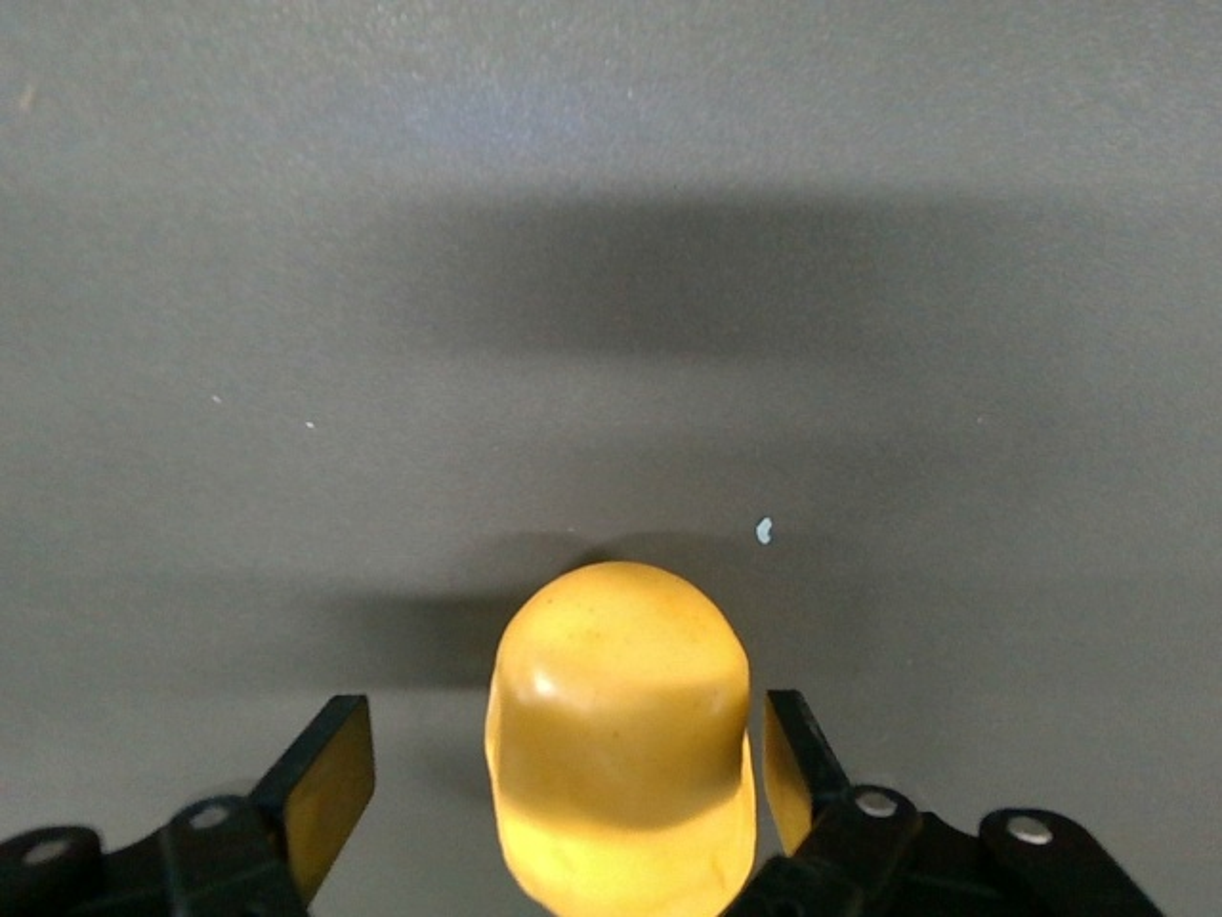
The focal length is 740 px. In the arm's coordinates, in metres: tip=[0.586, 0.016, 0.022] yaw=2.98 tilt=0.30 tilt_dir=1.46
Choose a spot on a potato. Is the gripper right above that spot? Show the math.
Potato: at (619, 736)
Going straight down, the gripper lands at: (570, 746)
Offset right in the image ≈ 0.011 m
Offset up in the image ≈ 0.022 m
Image right, in the arm's axes = (cos(yaw), sin(yaw)) = (cos(2.98), sin(2.98)) = (-0.987, 0.161)
Image up, in the arm's axes = (-sin(yaw), cos(yaw)) = (-0.161, -0.987)
Move = offset right × image right + offset up × image up = 0.011 × (-0.987, 0.161) + 0.022 × (-0.161, -0.987) = (-0.014, -0.020) m
Target = tip + move = (0.586, 0.016) + (-0.014, -0.020) = (0.572, -0.004) m
Distance to move = √((-0.014)² + (-0.020)²) = 0.024 m
Lined up (within 0.02 m)? 0.024 ≥ 0.02, so no
